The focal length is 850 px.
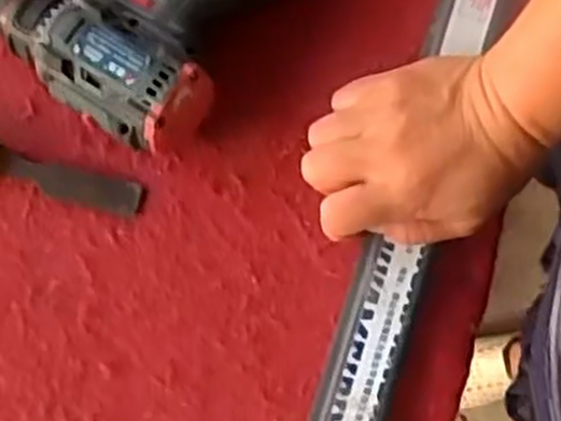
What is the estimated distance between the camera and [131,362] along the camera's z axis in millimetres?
474

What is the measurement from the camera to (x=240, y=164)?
19.24 inches

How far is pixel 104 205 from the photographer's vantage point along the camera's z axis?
48.7 cm

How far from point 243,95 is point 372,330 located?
153mm

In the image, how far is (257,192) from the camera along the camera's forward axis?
48.2 cm

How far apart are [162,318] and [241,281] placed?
48 mm

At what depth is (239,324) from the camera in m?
0.47

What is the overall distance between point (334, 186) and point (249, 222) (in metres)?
0.06

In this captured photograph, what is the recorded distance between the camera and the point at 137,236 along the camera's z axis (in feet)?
1.59

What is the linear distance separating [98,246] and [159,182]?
4.9cm

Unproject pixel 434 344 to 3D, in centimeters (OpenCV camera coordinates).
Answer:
(8.5, 7.3, 46.3)

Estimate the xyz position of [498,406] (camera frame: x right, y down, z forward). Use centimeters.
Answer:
(31.6, 28.4, 121.4)

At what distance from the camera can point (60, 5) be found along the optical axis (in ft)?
1.50

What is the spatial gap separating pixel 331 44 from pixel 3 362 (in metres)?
0.26

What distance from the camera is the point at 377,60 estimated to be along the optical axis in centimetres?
51.0

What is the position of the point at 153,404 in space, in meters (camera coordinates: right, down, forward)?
(-0.068, 0.106, 0.470)

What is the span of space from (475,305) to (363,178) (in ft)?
0.32

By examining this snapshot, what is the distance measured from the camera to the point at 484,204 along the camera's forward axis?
43.6 centimetres
